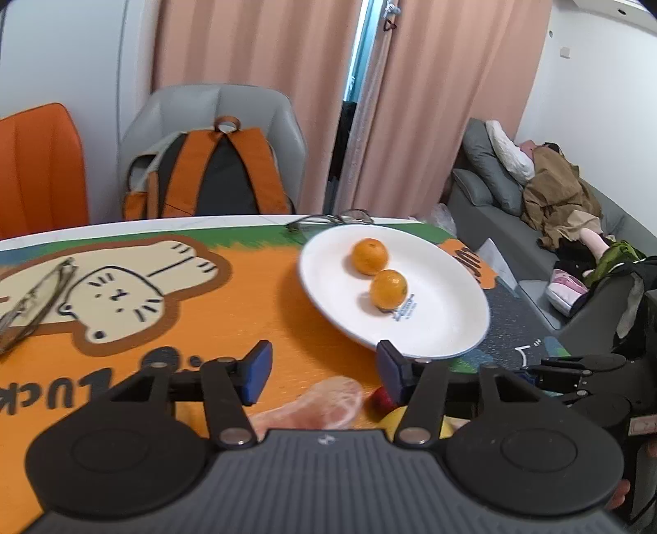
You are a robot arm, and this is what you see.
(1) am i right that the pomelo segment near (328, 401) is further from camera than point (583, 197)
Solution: No
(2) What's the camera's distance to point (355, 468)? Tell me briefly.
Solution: Estimated at 5.0 centimetres.
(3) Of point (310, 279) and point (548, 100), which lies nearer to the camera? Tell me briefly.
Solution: point (310, 279)
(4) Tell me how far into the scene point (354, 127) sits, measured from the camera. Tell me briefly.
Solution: Maybe 150.5 centimetres.
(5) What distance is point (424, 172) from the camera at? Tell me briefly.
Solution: Somewhere near 181.9 centimetres.
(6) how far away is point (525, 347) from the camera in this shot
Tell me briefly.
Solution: Maybe 30.9 centimetres.
